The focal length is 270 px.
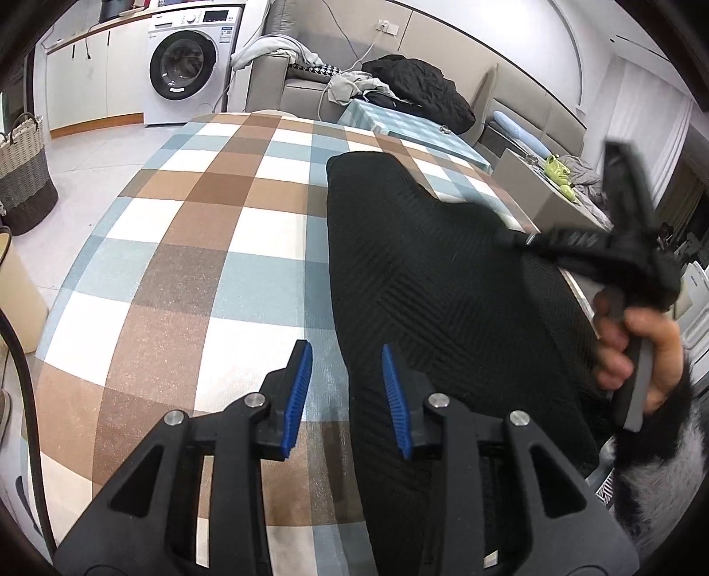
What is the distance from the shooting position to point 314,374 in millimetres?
161

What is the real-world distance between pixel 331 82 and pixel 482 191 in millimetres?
1229

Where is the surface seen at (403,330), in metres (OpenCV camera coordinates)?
(0.039, 0.033, 0.179)

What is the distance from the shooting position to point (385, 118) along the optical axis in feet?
3.487

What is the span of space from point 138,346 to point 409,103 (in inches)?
65.90

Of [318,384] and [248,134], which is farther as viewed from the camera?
[248,134]

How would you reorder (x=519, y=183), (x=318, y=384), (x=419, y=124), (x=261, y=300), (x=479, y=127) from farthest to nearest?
(x=479, y=127), (x=419, y=124), (x=519, y=183), (x=261, y=300), (x=318, y=384)

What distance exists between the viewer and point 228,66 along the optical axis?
117.4cm

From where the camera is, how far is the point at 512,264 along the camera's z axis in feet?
0.911

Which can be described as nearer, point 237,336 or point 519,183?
point 237,336

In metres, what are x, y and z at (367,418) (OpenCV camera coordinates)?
(0.011, 0.070, 0.127)

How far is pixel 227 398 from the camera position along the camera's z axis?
13.5 centimetres

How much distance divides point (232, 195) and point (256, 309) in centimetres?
14.2

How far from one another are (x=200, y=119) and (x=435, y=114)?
141.6 cm

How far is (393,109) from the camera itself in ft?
4.234

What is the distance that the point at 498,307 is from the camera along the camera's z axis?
0.228 m

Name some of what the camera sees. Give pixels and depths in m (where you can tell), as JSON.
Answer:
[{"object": "black jacket", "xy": [417, 84], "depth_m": 1.325}, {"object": "woven basket", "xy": [22, 173]}, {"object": "checked tablecloth", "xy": [186, 248], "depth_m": 0.195}, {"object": "smaller blue-checked table", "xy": [412, 133], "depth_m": 1.001}, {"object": "washing machine", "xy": [186, 67]}, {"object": "black knitted garment", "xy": [426, 284], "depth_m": 0.213}]

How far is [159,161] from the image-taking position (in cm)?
26.7
